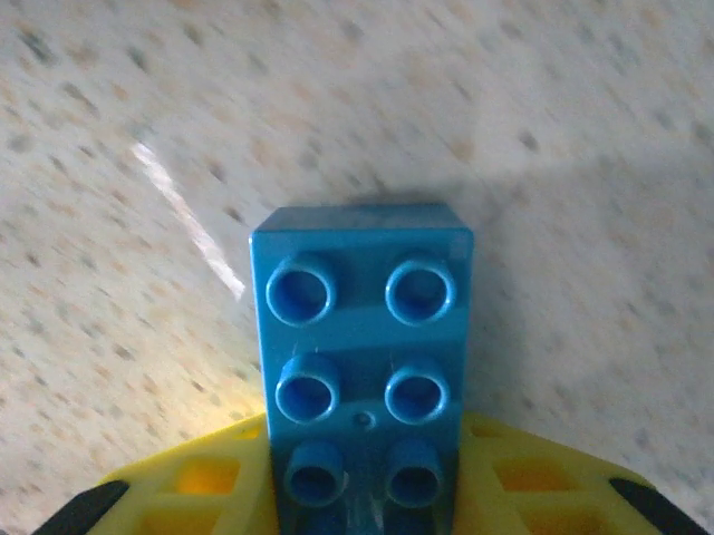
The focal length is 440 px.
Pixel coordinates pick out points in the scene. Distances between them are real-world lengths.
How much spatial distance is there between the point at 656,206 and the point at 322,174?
60 mm

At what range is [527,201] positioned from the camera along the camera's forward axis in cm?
7.9

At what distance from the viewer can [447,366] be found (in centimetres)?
6.6

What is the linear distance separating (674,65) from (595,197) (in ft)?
0.078

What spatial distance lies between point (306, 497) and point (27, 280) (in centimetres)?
7.2

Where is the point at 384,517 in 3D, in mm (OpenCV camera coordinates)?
(4, 42, 74)

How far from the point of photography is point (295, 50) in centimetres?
7.3

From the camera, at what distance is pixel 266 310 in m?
0.065

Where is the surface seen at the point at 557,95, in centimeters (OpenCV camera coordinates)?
(3.4, -3.0, 7.3)

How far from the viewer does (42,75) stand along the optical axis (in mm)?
77

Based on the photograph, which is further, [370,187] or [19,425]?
[19,425]

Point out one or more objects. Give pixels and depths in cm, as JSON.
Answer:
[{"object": "blue lego", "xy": [359, 336], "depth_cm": 6.5}]

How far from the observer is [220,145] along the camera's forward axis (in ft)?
0.259

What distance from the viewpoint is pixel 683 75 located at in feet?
0.233

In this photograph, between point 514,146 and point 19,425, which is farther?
point 19,425

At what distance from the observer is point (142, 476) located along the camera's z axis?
6.5 cm

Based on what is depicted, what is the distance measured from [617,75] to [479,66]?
0.075ft
